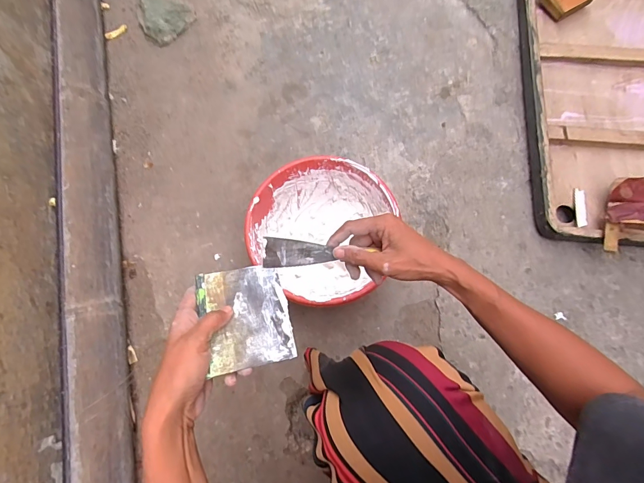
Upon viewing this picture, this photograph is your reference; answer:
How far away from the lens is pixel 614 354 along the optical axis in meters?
0.64

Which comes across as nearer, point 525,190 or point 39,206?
point 39,206

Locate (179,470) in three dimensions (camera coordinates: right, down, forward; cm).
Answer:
(-11.8, 19.0, 29.5)

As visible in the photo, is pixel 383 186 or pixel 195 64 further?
pixel 195 64

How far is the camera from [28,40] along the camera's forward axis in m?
0.67

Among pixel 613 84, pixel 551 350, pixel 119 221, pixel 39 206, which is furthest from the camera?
pixel 613 84

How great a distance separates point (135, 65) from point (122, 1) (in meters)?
0.19

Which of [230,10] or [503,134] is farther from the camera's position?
[230,10]

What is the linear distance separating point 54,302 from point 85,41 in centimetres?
53.5

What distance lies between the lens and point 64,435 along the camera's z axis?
1.779ft

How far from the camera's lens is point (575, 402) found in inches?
13.76

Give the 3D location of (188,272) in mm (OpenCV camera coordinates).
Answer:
(-253, 58, 678)

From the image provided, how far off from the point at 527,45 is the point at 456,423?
0.86 metres

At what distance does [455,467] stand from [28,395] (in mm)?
567

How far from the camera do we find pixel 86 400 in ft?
1.80

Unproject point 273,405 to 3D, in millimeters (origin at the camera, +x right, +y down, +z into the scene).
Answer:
(-85, 286, 622)

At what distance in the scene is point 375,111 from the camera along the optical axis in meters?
0.77

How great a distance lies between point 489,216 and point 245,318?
1.789ft

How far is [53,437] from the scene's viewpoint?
528 millimetres

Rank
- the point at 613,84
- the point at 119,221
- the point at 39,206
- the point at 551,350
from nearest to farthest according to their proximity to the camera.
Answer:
the point at 551,350
the point at 39,206
the point at 119,221
the point at 613,84

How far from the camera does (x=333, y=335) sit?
653 millimetres

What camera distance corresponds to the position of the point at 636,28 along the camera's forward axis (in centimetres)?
82.3

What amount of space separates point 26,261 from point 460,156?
797 mm
